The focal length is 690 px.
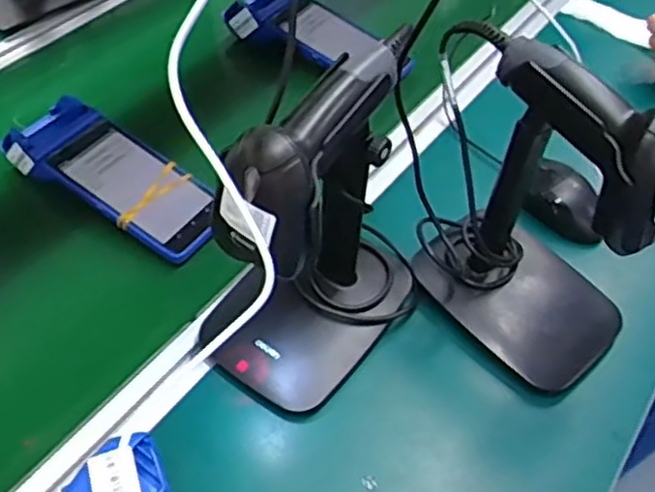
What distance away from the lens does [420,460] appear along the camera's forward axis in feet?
1.69

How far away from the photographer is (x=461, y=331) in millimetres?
571

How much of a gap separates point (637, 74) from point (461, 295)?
462 millimetres

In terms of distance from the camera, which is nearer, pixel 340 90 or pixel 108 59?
pixel 340 90

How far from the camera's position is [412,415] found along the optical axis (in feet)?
1.78

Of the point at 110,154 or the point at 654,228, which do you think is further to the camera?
the point at 110,154

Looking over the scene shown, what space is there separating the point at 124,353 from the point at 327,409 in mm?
194

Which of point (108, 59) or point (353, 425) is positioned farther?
point (108, 59)

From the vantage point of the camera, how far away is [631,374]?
1.850 feet

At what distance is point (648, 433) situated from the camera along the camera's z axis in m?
0.83

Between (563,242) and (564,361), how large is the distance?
0.14 m

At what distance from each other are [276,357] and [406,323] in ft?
0.40

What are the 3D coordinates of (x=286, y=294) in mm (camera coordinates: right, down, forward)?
(-33, 39, 564)

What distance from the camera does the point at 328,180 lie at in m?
0.49

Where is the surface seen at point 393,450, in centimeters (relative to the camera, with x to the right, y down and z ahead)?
(4.9, 15.4, 51.7)

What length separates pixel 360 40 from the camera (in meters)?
0.83

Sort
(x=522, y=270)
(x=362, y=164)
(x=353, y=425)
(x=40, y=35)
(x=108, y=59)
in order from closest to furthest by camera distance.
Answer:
(x=362, y=164) → (x=353, y=425) → (x=522, y=270) → (x=40, y=35) → (x=108, y=59)

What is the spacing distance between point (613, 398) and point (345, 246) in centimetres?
24.8

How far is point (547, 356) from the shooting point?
0.56 metres

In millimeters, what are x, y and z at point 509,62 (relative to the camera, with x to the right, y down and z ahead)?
(122, -124, 459)

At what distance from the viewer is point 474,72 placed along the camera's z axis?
0.77 metres

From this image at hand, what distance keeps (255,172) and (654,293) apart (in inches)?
16.15

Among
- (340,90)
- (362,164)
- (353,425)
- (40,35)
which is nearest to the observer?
(340,90)
